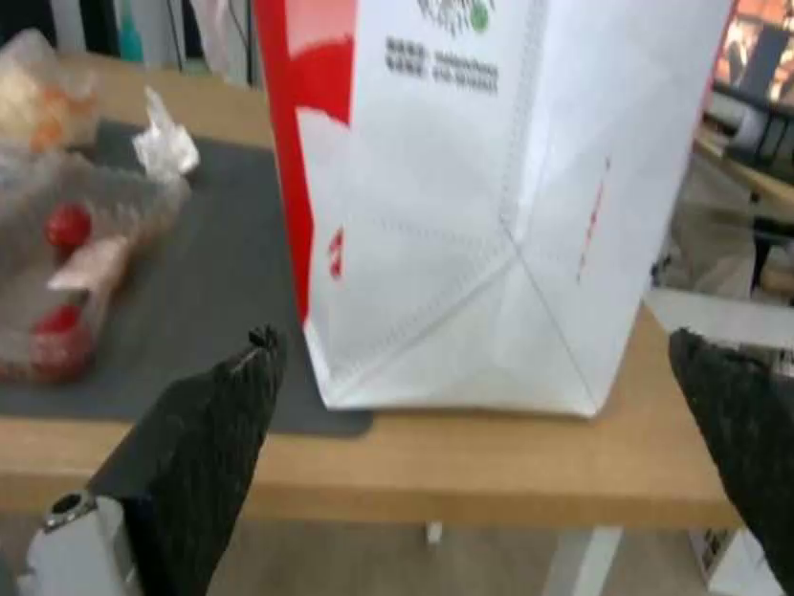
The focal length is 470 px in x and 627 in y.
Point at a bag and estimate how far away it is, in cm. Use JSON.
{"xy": [480, 191], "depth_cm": 26.7}
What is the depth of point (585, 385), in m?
0.348
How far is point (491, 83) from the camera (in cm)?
24.7
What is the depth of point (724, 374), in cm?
10.4
